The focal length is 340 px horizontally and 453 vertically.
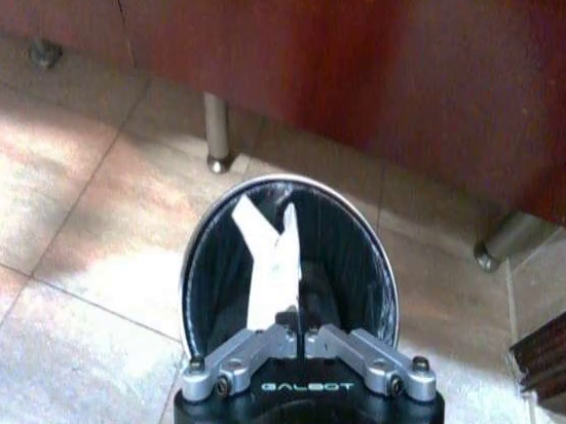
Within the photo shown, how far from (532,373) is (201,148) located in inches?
29.43

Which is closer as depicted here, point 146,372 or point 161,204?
point 146,372

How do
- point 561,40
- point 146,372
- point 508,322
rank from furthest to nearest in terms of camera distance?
1. point 508,322
2. point 146,372
3. point 561,40

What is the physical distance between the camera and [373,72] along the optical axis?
479mm

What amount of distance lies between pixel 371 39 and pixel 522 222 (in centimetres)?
43.5

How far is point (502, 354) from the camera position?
65.5cm

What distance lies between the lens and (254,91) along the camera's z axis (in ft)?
1.84

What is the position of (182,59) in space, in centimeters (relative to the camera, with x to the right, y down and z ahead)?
(-16.8, -19.1, 55.5)

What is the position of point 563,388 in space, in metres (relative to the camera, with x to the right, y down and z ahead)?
(0.464, 0.219, 0.558)

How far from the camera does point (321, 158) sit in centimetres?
82.1

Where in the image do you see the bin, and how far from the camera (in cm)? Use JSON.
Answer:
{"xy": [359, 267], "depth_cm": 43.0}

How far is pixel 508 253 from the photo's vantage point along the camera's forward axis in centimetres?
69.8

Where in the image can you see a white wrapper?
(272, 258)

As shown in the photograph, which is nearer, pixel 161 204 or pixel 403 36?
pixel 403 36

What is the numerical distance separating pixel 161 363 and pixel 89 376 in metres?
0.12

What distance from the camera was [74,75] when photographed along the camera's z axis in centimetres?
85.2

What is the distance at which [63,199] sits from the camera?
2.282 ft

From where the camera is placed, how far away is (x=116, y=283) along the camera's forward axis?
0.63 m

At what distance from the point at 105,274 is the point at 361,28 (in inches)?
21.89
